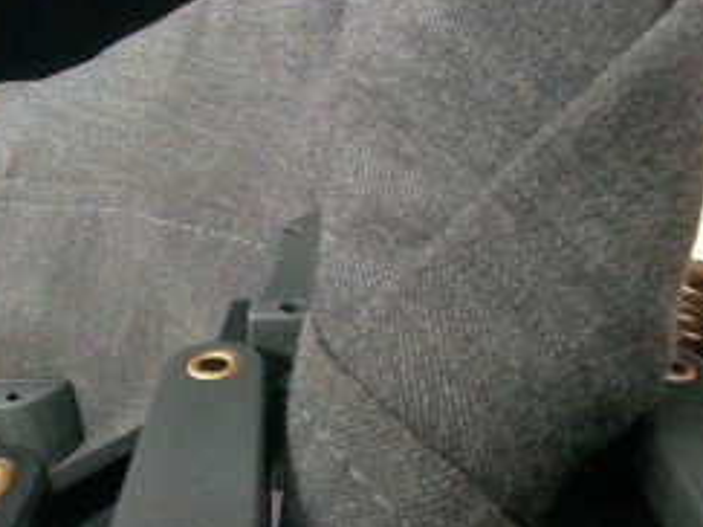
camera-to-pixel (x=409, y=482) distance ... 6.2cm.
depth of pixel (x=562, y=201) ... 6.1cm.
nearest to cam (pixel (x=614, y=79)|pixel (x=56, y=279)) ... Pixel (x=614, y=79).
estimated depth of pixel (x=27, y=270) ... 14.2cm.
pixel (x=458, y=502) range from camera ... 6.1cm.
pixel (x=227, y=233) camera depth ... 11.5cm.
